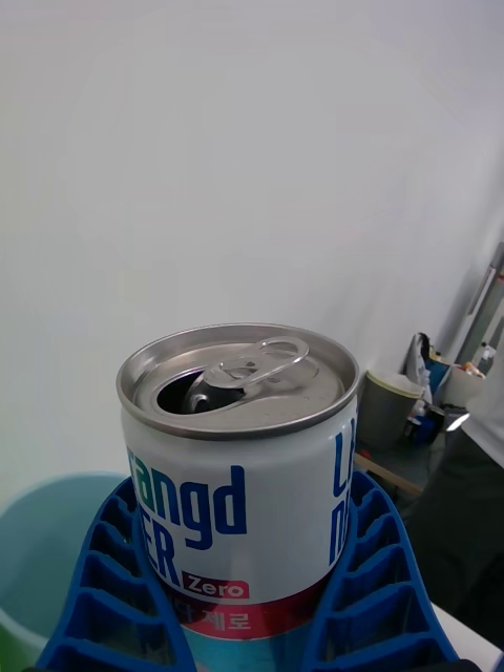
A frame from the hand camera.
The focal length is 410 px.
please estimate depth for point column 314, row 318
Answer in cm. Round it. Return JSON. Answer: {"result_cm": 89}
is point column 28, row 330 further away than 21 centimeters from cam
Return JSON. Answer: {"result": true}
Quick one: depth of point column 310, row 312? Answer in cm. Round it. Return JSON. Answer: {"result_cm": 86}
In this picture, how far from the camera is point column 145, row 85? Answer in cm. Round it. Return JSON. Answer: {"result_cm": 36}
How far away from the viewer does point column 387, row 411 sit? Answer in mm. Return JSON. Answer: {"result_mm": 1453}
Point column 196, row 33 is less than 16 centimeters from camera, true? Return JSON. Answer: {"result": false}
